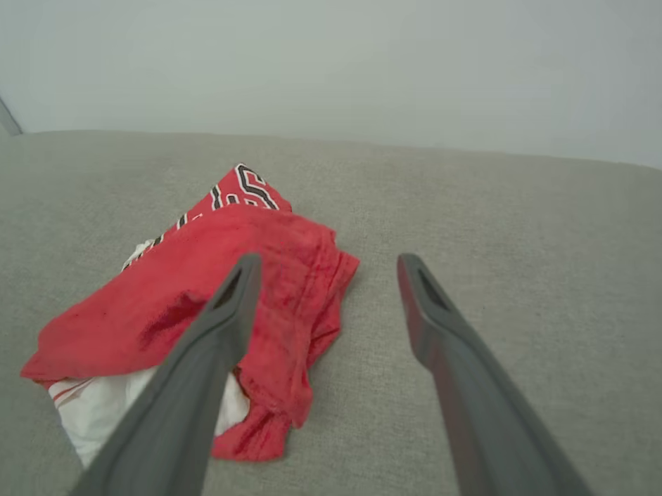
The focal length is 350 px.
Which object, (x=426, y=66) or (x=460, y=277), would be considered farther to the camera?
(x=426, y=66)

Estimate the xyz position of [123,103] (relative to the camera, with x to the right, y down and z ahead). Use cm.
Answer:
(-46.0, -32.2, 73.5)

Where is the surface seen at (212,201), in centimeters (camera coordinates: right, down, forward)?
(-9.2, -3.7, 26.3)

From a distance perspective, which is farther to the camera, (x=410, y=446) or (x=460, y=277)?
(x=460, y=277)

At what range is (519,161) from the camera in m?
0.423

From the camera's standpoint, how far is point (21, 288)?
11.37 inches

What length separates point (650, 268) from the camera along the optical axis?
28.6 cm

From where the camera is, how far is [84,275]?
295mm

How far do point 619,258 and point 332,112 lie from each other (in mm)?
508

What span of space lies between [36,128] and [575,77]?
1200mm

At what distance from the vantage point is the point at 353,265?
0.261 m

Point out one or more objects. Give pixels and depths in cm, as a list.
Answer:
- garment [174,271]: 19.3 cm

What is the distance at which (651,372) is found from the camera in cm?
22.3

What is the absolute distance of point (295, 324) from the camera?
0.206 meters

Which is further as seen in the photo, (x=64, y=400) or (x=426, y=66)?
(x=426, y=66)

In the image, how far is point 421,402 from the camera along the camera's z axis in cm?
21.4

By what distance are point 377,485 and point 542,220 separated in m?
0.275

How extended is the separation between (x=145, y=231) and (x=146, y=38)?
50.7 centimetres
